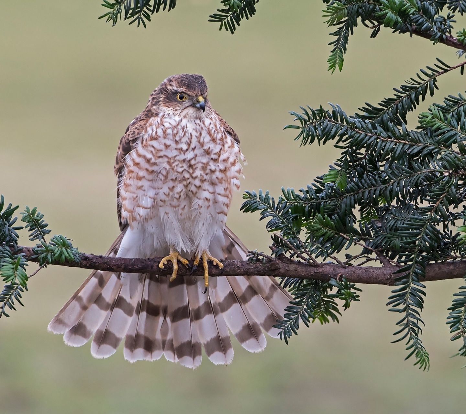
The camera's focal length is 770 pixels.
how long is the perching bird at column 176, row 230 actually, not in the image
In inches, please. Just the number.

12.2

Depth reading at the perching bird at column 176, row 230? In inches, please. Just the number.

32.8

